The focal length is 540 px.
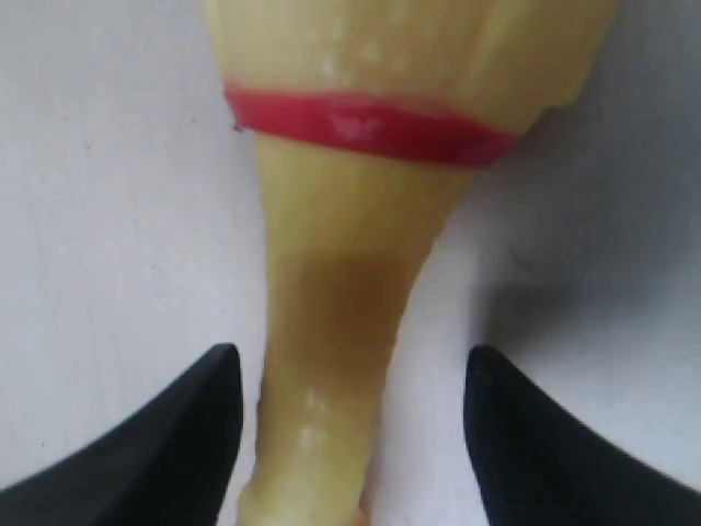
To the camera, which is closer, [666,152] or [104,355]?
[666,152]

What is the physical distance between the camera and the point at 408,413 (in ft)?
0.441

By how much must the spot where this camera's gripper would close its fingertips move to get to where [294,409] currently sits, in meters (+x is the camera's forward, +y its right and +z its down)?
(-0.022, -0.012, -0.001)

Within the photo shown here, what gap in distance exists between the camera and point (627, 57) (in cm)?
10.7

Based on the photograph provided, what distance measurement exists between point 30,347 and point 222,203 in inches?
3.45

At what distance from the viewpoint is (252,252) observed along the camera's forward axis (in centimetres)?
14.2

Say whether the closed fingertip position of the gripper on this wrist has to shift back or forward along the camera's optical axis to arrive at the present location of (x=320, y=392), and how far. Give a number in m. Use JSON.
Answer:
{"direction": "back", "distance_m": 0.024}

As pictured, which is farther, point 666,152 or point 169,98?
point 169,98

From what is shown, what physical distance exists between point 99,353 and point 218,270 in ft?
0.169

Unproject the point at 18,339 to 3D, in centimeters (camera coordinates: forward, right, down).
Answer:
(17.5, -10.7, 3.2)

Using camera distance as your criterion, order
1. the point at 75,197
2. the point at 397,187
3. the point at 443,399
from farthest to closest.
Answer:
the point at 75,197 → the point at 443,399 → the point at 397,187

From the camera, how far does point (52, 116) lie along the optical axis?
15.6 cm

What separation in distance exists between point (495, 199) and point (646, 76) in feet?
0.122

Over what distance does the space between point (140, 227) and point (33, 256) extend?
0.138 feet

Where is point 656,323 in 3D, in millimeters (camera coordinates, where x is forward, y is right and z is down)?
(114, 64, 18)

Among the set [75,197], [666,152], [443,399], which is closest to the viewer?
[666,152]

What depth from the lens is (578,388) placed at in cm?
12.1

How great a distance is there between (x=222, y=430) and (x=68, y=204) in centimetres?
9.4

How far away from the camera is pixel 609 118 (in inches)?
4.33

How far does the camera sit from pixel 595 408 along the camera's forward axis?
12.0 cm

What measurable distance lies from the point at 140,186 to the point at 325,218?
0.083 meters

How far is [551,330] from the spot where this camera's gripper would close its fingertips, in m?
0.045

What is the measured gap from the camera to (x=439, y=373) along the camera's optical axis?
0.427 ft

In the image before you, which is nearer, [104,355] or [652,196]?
[652,196]

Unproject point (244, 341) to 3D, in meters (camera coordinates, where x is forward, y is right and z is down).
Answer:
(0.148, -0.029, 0.028)

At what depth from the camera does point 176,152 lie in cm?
14.5

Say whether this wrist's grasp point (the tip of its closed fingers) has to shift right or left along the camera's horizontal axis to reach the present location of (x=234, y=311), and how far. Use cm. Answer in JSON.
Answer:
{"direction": "left", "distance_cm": 3.3}
